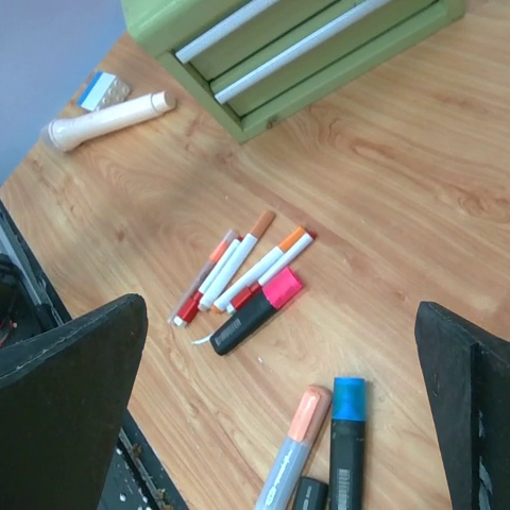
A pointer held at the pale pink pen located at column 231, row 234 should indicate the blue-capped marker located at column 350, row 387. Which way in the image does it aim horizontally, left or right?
right

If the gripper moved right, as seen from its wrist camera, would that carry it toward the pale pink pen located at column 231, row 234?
no

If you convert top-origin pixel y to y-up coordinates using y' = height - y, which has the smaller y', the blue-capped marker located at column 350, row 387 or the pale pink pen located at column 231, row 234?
the blue-capped marker

